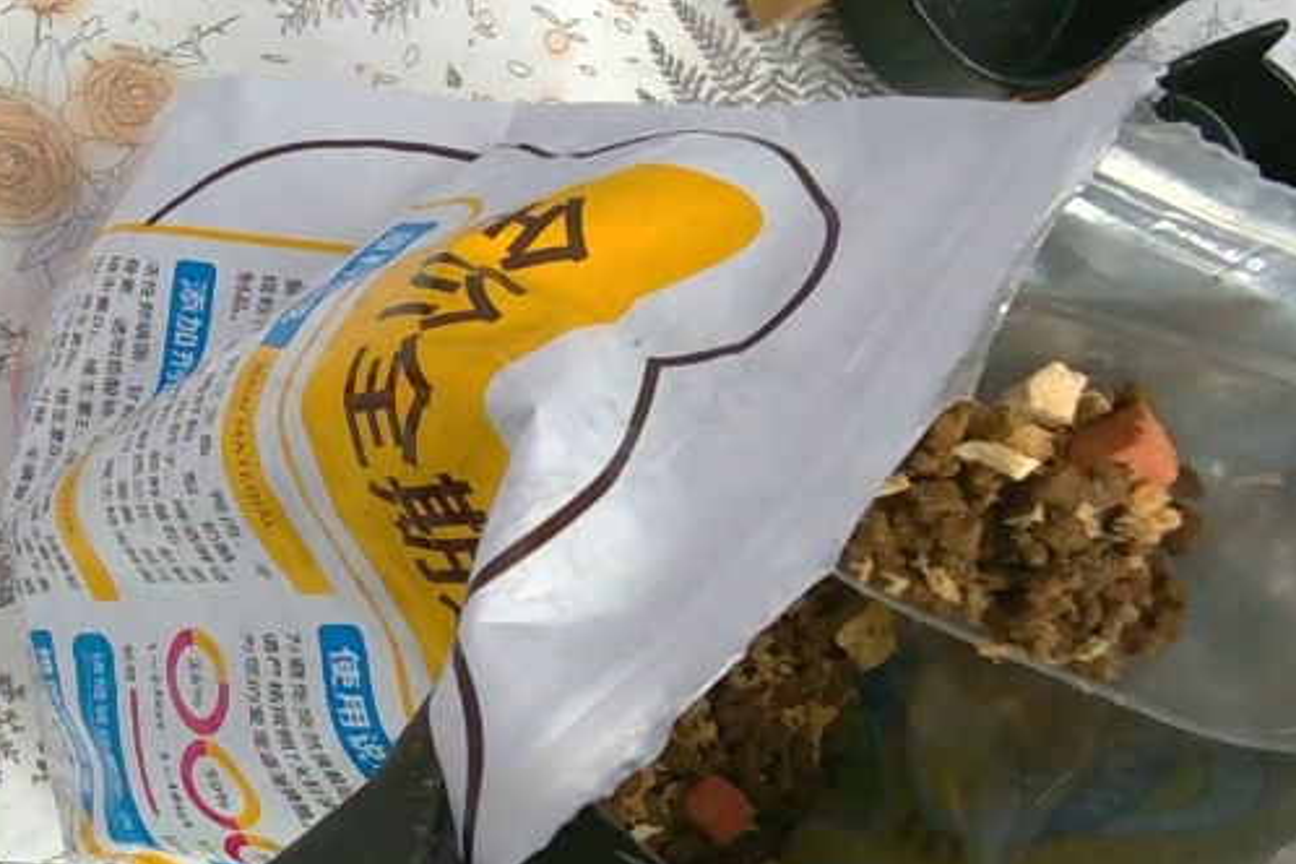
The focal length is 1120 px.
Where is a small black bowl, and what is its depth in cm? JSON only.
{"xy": [982, 14], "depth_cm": 41.9}
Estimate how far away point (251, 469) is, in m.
0.17
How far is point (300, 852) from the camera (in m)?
0.09
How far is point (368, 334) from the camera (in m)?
0.15
